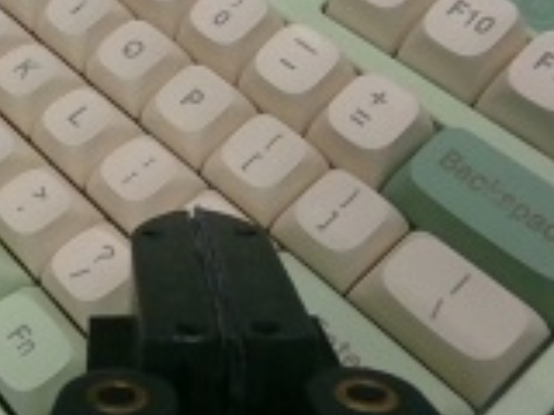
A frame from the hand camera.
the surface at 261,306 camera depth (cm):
8.2
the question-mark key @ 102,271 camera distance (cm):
13.2
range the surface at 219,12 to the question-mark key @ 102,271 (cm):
6.2
